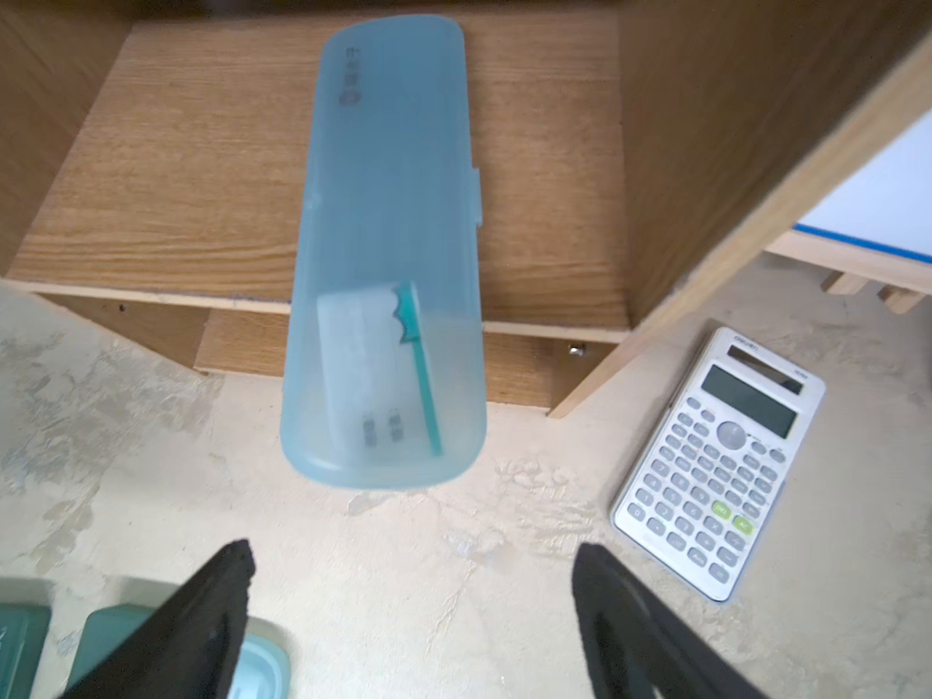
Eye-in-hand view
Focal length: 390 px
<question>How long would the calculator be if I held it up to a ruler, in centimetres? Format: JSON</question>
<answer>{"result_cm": 17.0}</answer>
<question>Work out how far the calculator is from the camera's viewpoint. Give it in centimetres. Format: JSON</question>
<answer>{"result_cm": 27.7}</answer>
